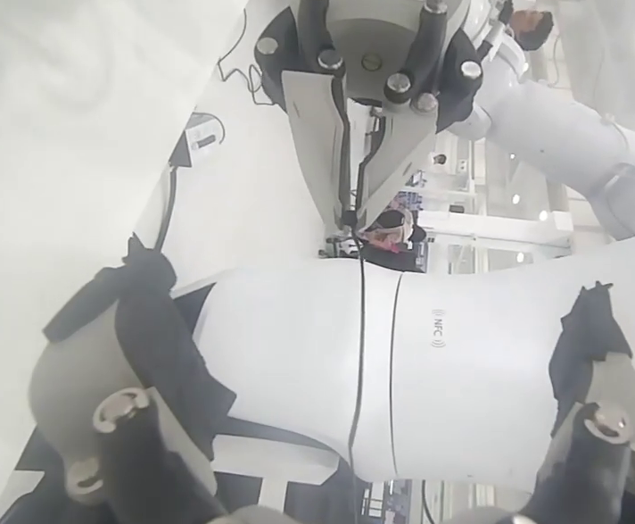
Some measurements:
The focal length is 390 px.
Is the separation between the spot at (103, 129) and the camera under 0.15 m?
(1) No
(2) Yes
(1) No
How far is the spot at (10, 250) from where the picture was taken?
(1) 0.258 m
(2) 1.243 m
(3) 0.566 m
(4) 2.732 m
(1) 0.258 m
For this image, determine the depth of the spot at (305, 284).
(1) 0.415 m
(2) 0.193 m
(1) 0.415 m
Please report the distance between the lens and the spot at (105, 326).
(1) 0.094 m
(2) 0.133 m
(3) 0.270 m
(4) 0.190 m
(1) 0.094 m
